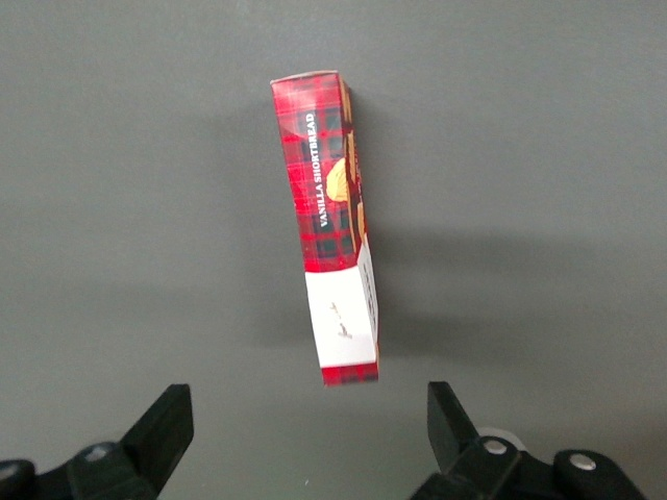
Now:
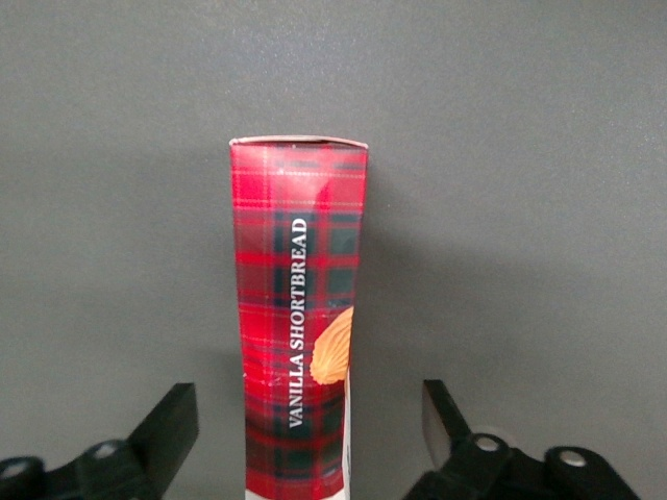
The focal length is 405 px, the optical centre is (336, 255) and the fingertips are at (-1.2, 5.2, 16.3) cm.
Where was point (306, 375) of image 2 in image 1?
[325, 195]
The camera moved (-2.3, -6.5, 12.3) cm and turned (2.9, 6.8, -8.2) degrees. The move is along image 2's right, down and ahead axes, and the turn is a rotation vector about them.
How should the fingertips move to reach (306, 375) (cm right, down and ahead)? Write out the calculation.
In image 1: (325, 195)
Lens distortion: small
Corrected for the turn = (325, 195) rotated by (-2.9, -6.8, 8.2) degrees = (284, 211)
Disparity in y = 211 − 375 = -164 px
Pixels from centre = 211 − 255 = -44 px
Depth = (focal length × move down − pixels from centre × move ahead) ÷ disparity = (405 × (-6.5) − (-44) × 12.3) ÷ (-164) = (-2632.5 − (-541.2)) ÷ (-164) = -2091.3 ÷ (-164) = 12.8 cm
Right of the camera = (x − centre x) × depth ÷ focal length = (306 − 336) × 12.8 ÷ 405 = -0.9 cm
Down from the camera = (y − centre y) × depth ÷ focal length = (375 − 255) × 12.8 ÷ 405 = 3.8 cm
From the fingertips = (right, down, depth) − fingertips = (-0.9, 3.8, 12.8) − (-1.2, 5.2, 16.3) = (0.3, -1.4, -3.5) cm
Would the fingertips close on that exact spot? no
